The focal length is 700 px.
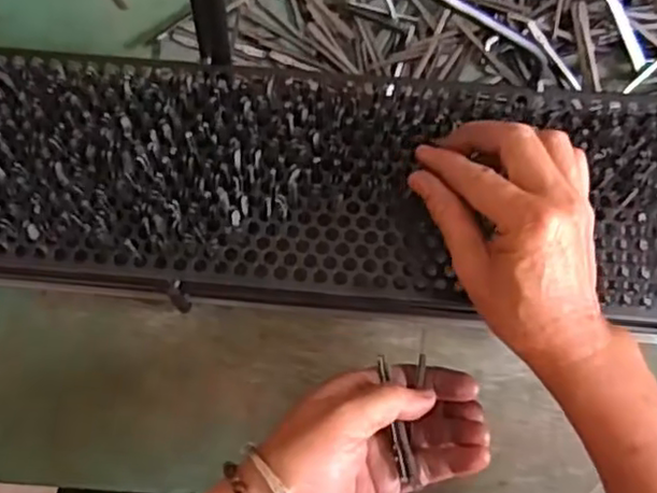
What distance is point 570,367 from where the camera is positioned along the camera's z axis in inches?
13.98

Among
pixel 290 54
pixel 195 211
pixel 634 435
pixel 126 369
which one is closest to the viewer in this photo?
pixel 634 435

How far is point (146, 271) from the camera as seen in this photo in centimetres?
40.5

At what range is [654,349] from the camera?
19.40 inches

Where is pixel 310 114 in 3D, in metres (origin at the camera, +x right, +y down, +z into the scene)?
(-0.012, -0.079, 0.425)

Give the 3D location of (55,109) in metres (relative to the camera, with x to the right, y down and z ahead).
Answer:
(-0.165, -0.082, 0.413)

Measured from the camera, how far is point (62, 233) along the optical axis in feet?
1.322

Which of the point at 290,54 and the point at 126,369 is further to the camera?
the point at 290,54

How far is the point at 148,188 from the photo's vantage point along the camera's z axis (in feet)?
1.337

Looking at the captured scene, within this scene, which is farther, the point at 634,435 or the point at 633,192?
the point at 633,192

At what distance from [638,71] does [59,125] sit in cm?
40.7

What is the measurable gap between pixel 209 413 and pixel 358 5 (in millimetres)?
317

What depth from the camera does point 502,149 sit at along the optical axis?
371mm

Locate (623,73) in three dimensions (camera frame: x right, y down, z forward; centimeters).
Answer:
(21.5, -12.6, 53.4)

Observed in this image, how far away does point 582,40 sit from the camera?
20.68 inches

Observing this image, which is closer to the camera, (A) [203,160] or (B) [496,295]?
(B) [496,295]

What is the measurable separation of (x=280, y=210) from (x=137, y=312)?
130 millimetres

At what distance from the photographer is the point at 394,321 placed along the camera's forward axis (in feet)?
1.580

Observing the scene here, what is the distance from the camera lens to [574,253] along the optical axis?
1.156ft

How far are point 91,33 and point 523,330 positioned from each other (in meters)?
0.383

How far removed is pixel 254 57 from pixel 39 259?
22.2cm

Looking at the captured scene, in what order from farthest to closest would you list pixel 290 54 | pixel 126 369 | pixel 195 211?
pixel 290 54
pixel 126 369
pixel 195 211

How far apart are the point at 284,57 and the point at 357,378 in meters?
0.258
